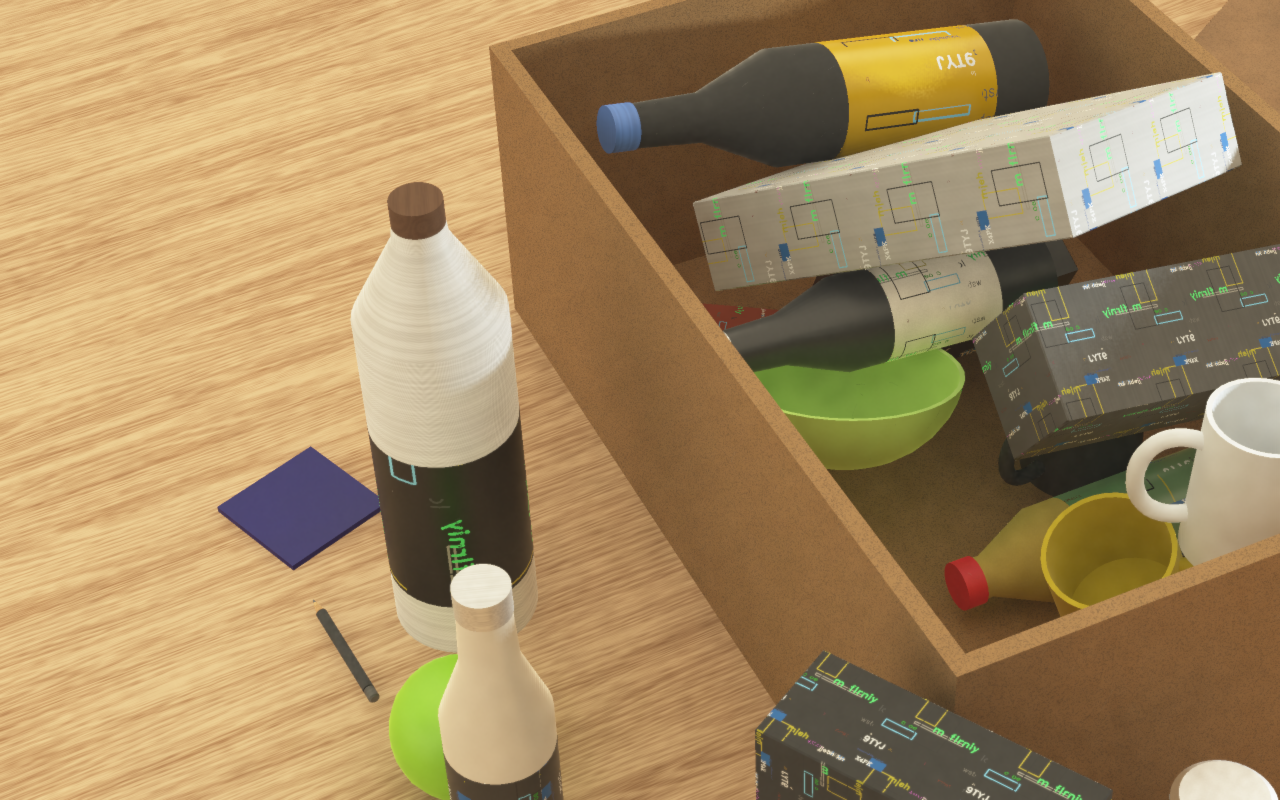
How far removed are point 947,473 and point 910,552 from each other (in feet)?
0.249

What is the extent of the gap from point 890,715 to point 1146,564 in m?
0.347

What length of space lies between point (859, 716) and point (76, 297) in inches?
32.14

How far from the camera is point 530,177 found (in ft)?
5.123

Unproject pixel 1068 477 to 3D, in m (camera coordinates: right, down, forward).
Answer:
(0.270, 0.049, 1.522)

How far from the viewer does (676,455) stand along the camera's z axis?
1453 millimetres

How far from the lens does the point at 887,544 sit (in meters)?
1.513

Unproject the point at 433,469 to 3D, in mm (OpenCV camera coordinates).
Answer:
(-116, 39, 1361)

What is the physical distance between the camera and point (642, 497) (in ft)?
5.086

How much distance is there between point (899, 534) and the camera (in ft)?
4.984

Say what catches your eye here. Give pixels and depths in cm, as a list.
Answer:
- mug [1222,472]: 128.9 cm
- bottle [844,95]: 152.5 cm

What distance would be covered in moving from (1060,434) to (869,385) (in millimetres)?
189

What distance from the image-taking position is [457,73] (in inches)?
75.73

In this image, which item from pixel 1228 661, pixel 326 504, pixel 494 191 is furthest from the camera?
pixel 494 191

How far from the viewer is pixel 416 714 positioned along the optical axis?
133.8 centimetres

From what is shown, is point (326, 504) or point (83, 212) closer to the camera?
point (326, 504)

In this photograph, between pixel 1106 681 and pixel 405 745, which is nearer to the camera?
pixel 1106 681

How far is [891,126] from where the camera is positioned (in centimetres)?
154.7
